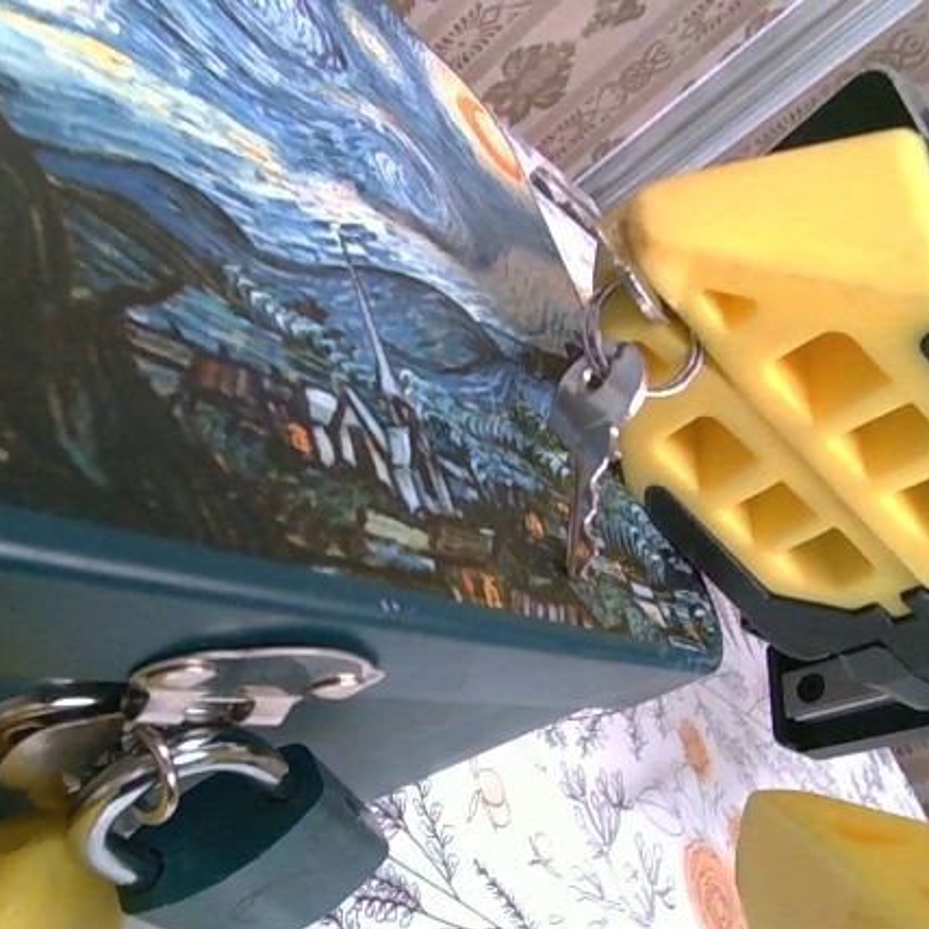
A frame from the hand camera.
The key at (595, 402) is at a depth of 11 cm.
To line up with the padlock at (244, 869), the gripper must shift left.
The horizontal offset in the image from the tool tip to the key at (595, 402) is 2 cm right.
